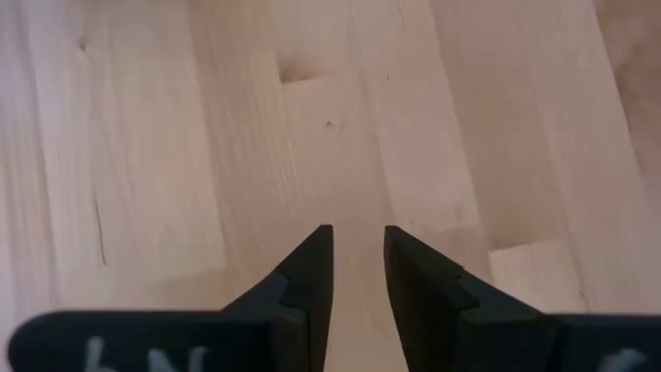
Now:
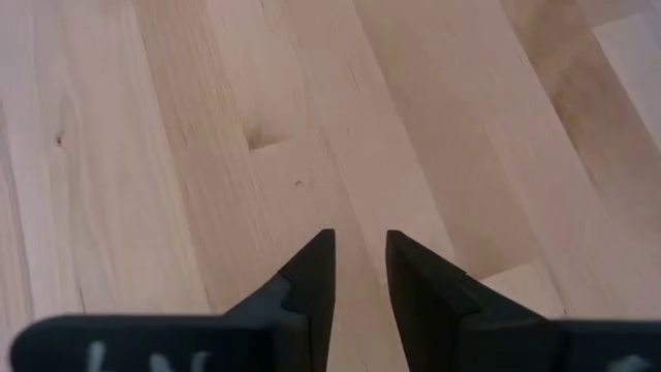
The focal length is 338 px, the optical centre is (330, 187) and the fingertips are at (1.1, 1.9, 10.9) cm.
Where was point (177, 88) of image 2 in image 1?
[211, 7]
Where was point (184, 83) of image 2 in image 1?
[219, 3]
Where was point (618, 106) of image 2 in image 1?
out of view
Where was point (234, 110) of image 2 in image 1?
[270, 39]
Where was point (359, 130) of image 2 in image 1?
[400, 77]
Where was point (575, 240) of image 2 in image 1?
[607, 222]
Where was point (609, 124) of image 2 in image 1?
out of view
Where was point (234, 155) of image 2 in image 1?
[265, 89]
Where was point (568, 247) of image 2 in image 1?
[598, 229]
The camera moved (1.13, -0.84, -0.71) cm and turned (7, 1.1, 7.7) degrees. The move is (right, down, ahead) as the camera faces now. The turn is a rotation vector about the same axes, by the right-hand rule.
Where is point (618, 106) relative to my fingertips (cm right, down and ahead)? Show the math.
In image 1: out of view, so can't triangulate
Depth by eye ≈ 20.8 cm
Right of the camera ≈ 18.0 cm
Down from the camera ≈ -5.0 cm
Offset = (right, down, depth) - fingertips = (18.0, -5.0, 20.8) - (1.1, 1.9, 10.9) = (16.9, -6.9, 9.9) cm
Between the fingers? no
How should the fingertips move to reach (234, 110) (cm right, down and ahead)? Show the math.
In image 1: (270, 39)
Lens distortion: small
Corrected for the turn = (270, 39) rotated by (-7, -1.1, -7.7) degrees = (250, 95)
Parallax in x = 250 - 234 = 16 px
Pixels from centre = 250 - 330 = -80 px
Depth = (focal length * move right - pixels from centre * move ahead) / parallax = (338 * 1.13 - (-80) * (-0.71)) / 16 = (381.94 - 56.8) / 16 = 325.14 / 16 = 20.3 cm
Right of the camera = (x - centre x) * depth / focal length = (234 - 330) * 20.3 / 338 = -5.8 cm
Down from the camera = (y - centre y) * depth / focal length = (110 - 187) * 20.3 / 338 = -4.6 cm
Offset = (right, down, depth) - fingertips = (-5.8, -4.6, 20.3) - (1.1, 1.9, 10.9) = (-6.9, -6.5, 9.4) cm
Between the fingers? no
